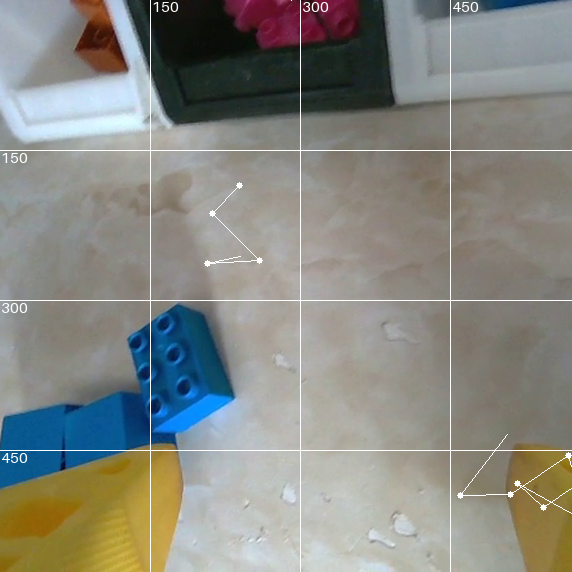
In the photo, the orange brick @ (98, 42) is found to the left of the gripper.
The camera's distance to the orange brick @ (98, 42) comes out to 0.295 metres.
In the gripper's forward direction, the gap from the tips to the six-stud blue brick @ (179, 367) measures 0.100 metres.
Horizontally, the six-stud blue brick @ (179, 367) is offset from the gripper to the left.
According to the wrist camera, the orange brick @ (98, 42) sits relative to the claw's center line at 0.087 metres up.
